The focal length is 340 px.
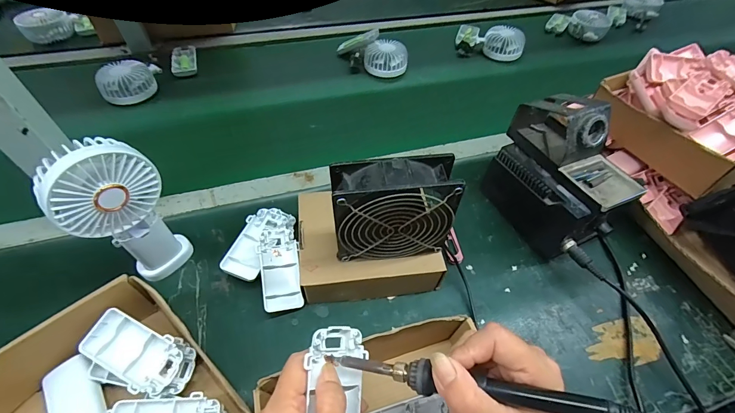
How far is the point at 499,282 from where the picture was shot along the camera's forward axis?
0.435 m

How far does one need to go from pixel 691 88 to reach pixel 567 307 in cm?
36.1

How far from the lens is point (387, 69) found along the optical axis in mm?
686

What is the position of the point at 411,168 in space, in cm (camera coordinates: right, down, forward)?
(4.0, -3.5, 31.3)

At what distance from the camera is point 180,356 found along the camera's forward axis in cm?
32.9

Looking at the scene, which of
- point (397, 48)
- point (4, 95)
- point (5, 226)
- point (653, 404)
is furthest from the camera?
point (397, 48)

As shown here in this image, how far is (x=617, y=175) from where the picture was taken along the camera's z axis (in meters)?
0.415

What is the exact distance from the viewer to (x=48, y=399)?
322 millimetres

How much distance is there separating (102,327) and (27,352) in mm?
58

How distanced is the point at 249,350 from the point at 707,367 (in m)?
0.508

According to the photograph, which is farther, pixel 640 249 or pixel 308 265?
pixel 640 249

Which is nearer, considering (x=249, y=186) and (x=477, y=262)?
(x=477, y=262)

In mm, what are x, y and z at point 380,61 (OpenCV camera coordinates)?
(27, -288, 683)

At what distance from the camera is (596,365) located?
1.245ft

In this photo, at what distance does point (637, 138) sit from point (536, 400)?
1.595 feet

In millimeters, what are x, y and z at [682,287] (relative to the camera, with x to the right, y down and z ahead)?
(406, 105, 441)

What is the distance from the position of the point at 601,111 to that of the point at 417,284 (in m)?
0.291

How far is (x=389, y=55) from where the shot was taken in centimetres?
68.6

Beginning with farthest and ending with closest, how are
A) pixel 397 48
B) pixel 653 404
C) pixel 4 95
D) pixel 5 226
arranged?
pixel 397 48 > pixel 5 226 > pixel 653 404 > pixel 4 95

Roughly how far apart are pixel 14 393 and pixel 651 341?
66.2cm

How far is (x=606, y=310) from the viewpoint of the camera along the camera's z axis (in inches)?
16.40

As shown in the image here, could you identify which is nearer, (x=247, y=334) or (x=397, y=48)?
(x=247, y=334)

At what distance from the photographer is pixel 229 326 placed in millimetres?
383
